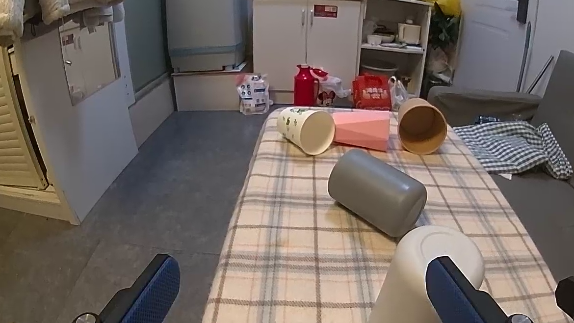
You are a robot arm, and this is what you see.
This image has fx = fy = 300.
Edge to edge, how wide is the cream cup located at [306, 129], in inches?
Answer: 3.8
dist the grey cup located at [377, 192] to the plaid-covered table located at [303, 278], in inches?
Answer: 4.7
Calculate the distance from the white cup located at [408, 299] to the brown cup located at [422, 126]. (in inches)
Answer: 17.1
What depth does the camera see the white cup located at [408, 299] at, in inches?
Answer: 7.0
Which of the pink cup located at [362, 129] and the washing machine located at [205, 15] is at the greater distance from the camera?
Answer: washing machine
